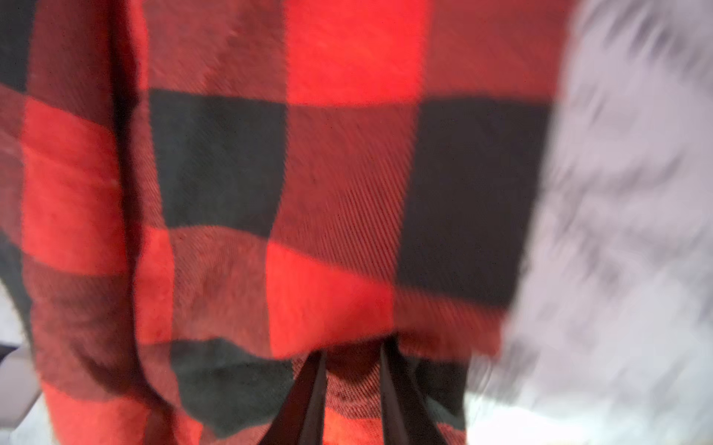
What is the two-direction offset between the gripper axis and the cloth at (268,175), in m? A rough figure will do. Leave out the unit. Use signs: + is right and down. (-0.03, -0.06)
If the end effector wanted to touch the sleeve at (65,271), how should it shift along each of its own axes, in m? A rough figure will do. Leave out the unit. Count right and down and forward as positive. (-0.10, -0.03, 0.01)
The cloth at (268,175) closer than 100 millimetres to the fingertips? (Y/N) Y
